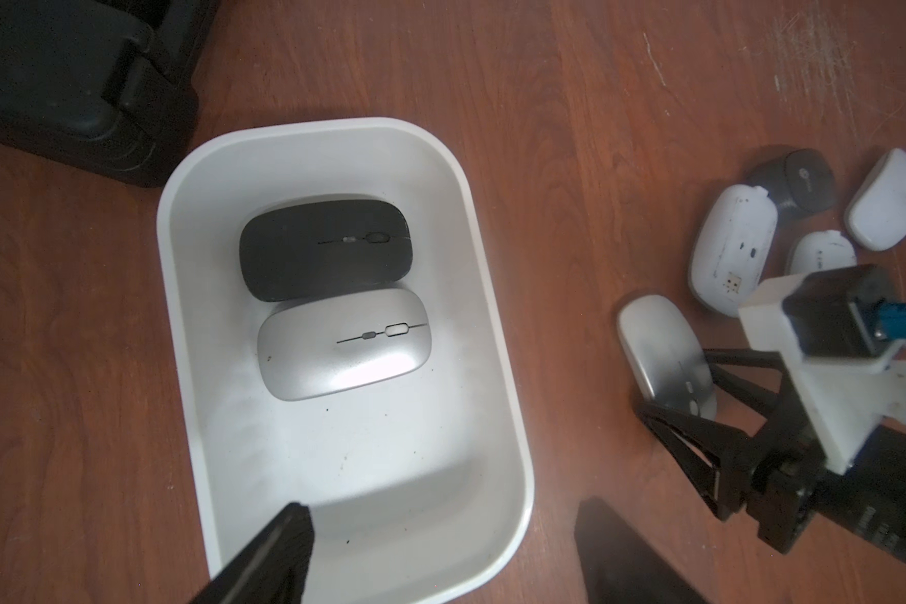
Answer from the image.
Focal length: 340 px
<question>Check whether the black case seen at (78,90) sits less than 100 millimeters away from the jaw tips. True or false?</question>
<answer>false</answer>
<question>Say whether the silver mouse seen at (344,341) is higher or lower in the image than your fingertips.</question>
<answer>higher</answer>
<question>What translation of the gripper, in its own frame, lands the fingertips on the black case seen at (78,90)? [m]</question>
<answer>left 0.183 meters, up 0.105 meters, forward 0.137 meters</answer>
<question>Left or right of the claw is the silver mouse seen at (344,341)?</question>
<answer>left</answer>
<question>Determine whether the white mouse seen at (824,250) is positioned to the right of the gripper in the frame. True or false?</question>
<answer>true</answer>
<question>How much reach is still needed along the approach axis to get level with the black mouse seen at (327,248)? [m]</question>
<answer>0.154 meters</answer>
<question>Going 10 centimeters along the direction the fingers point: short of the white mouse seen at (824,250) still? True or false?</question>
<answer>true</answer>
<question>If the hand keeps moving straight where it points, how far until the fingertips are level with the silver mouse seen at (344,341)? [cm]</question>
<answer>12.1 centimeters</answer>
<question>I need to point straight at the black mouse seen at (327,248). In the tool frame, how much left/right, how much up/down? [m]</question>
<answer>left 0.077 meters, up 0.024 meters</answer>
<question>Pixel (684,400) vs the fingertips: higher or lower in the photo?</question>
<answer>higher</answer>
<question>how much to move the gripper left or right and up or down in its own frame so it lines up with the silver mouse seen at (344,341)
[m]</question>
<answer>left 0.064 meters, down 0.022 meters</answer>
